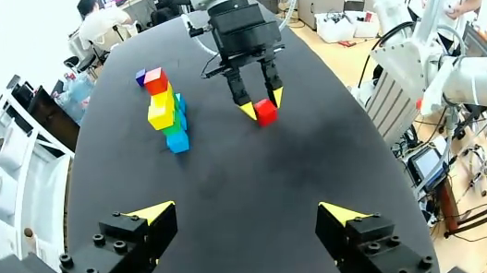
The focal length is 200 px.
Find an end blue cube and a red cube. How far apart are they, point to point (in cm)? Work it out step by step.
End blue cube: at (177, 143), depth: about 31.4 cm
Red cube: at (266, 112), depth: about 32.2 cm
Offset in the image plane: about 15.8 cm
Depth offset = 32.2 - 31.4 = 0.8 cm
Total distance = sqrt(offset in the image plane^2 + depth offset^2) = sqrt(15.8^2 + 0.8^2) = 15.8 cm
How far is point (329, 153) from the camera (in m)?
0.294
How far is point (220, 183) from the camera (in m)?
0.295
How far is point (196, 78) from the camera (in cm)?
44.1
